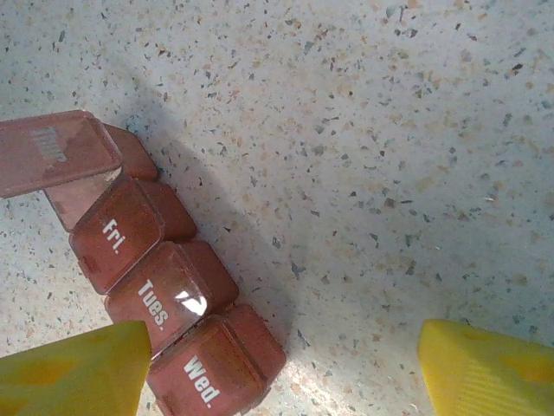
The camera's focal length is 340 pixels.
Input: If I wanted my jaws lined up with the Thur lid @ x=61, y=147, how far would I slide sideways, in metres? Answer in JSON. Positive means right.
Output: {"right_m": -0.072}
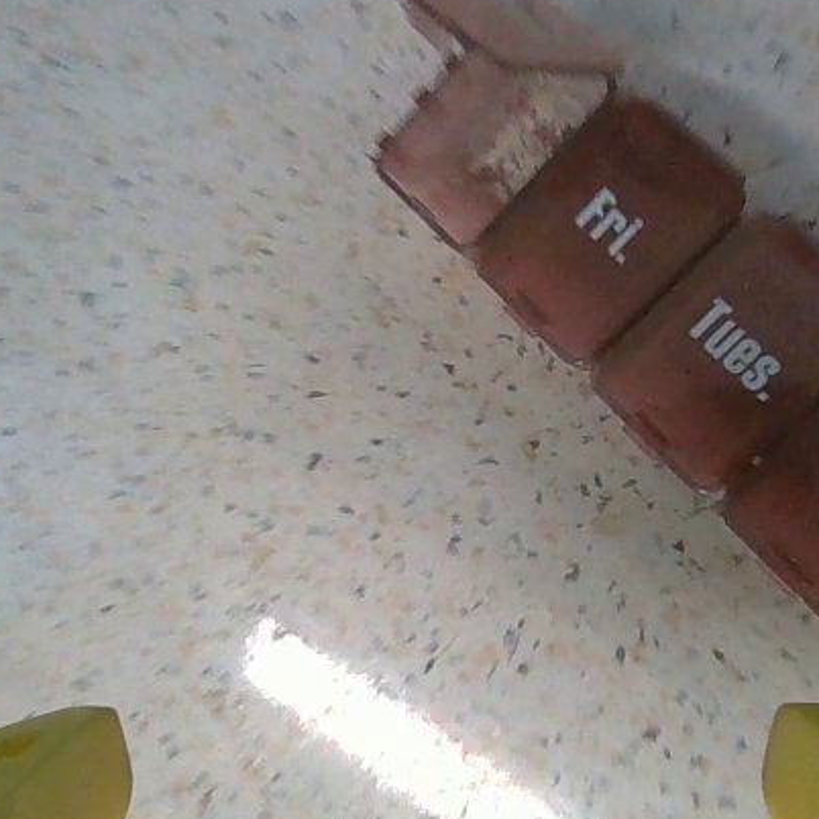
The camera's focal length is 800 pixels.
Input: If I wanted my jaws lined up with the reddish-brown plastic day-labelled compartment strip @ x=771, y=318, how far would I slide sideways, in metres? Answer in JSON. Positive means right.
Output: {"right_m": 0.049}
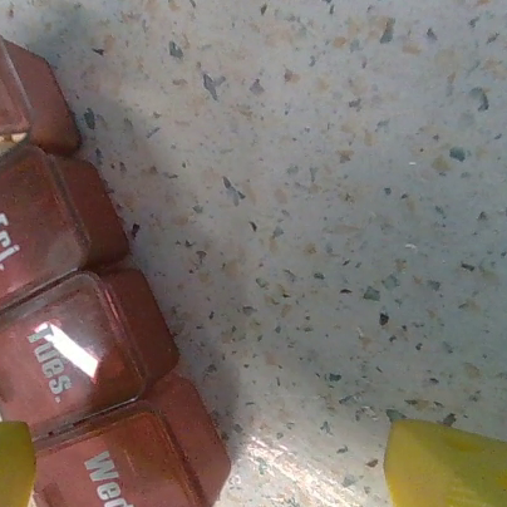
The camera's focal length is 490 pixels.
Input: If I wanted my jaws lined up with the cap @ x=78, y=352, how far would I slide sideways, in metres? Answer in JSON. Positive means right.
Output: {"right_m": -0.027}
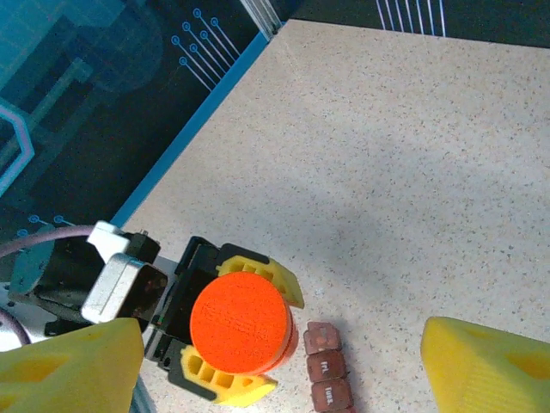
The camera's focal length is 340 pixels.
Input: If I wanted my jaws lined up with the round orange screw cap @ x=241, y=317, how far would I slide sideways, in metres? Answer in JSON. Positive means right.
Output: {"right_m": -0.020}
